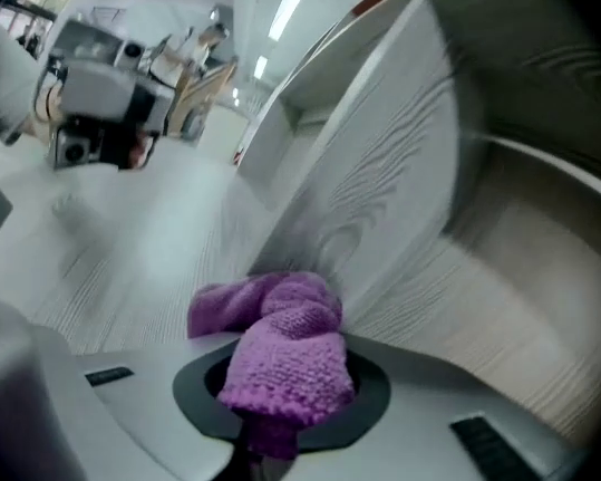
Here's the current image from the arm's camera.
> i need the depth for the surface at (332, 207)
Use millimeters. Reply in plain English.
The surface at (332, 207) sits about 91 mm away.
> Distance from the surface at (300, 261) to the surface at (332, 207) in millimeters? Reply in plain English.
Around 40 mm, point to point.
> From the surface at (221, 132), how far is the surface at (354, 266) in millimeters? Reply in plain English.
It comes to 1335 mm.
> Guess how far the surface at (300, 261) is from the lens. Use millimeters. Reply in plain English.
Somewhere near 106 mm.
